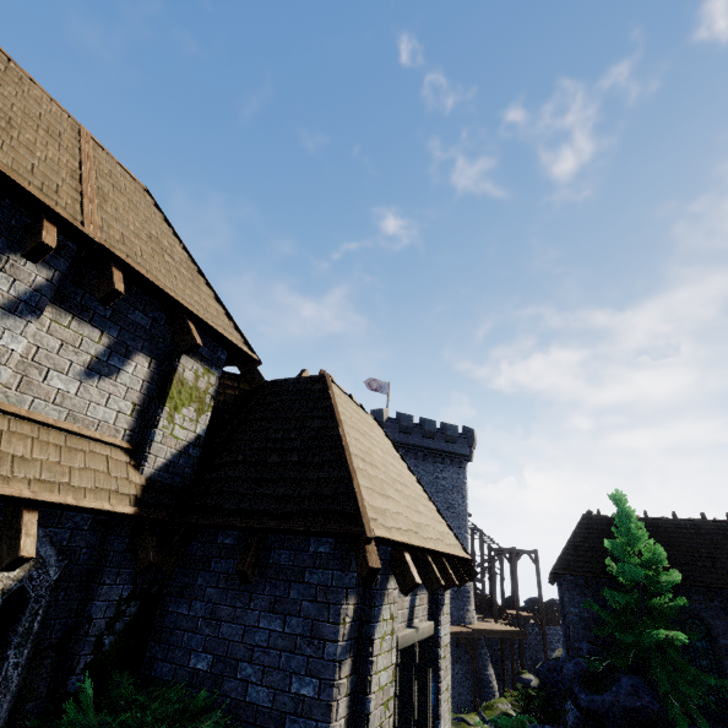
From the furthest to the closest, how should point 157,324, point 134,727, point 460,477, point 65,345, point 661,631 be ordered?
1. point 460,477
2. point 661,631
3. point 157,324
4. point 65,345
5. point 134,727

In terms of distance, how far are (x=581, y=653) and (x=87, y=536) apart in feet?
70.9

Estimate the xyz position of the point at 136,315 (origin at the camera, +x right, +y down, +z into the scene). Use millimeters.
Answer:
(-3446, -731, 5972)

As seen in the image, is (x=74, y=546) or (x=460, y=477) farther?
(x=460, y=477)

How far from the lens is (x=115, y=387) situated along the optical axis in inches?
219

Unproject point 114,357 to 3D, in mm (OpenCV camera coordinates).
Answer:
(-3534, -93, 5582)

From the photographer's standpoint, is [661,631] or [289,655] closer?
[289,655]

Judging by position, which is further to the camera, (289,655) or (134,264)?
(134,264)

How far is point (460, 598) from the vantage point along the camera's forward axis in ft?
110

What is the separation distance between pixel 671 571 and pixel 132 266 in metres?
23.3

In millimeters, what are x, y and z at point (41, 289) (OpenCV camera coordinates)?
(-3785, -867, 4628)

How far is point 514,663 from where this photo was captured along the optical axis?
3046 centimetres

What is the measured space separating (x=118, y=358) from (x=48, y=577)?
9.08 feet

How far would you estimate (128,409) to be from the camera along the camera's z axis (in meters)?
5.69

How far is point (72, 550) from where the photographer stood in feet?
15.9

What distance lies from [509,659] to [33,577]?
43.0 meters

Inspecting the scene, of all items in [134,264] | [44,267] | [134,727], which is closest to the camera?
[134,727]

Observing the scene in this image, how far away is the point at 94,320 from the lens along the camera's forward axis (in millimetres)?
5383

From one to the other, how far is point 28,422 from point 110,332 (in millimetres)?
1538

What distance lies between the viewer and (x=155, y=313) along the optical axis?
20.6 feet

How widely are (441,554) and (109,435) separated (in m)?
6.15

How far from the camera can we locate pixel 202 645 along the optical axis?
5231 mm

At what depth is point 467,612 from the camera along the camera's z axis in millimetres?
33023
